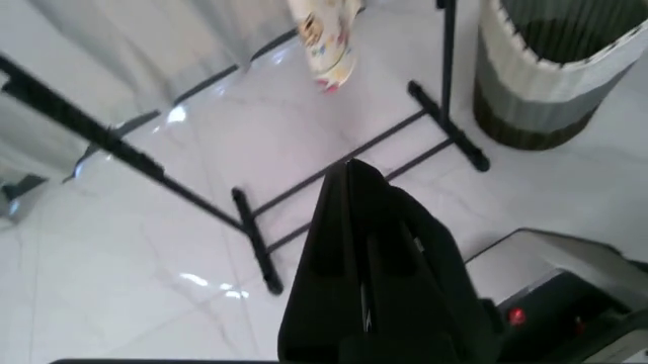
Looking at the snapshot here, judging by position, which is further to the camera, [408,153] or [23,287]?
[23,287]

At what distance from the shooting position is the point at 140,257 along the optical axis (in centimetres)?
118.2

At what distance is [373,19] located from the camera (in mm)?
1370

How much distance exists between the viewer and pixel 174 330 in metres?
1.020

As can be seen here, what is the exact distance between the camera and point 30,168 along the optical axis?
4.382 ft

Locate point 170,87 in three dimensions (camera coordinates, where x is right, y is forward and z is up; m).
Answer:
(-0.663, 1.435, 0.424)

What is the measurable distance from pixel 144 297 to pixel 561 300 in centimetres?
116.8

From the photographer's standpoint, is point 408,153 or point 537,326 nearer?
point 537,326

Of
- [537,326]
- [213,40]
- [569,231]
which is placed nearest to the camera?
[537,326]

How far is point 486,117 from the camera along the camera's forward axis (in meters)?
0.926

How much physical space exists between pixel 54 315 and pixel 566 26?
1931 millimetres

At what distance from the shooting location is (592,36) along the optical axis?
870 mm

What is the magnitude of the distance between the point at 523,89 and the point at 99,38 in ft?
4.486

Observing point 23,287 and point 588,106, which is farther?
point 23,287

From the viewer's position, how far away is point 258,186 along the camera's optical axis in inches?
46.01

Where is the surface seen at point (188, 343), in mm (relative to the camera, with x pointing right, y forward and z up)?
(-402, 988, -486)

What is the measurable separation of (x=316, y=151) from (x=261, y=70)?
0.523 metres

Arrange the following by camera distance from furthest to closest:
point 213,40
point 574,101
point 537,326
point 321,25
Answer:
point 213,40 > point 574,101 > point 537,326 > point 321,25

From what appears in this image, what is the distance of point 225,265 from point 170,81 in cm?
87.1

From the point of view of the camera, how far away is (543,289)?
0.585 meters

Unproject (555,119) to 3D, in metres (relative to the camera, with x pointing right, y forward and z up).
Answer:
(0.536, 0.743, 0.146)

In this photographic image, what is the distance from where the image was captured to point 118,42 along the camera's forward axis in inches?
48.12

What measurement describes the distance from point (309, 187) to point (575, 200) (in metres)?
0.758
